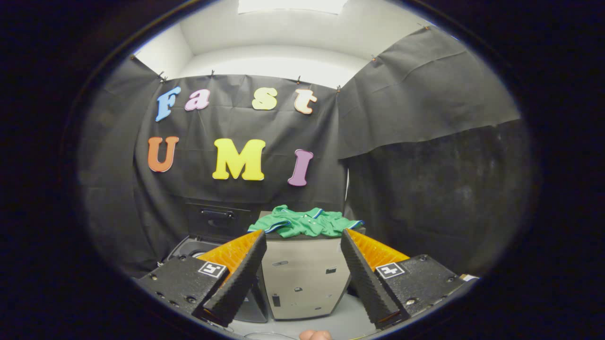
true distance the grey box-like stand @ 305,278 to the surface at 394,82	110.3 centimeters
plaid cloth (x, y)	not in the image
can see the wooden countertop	no
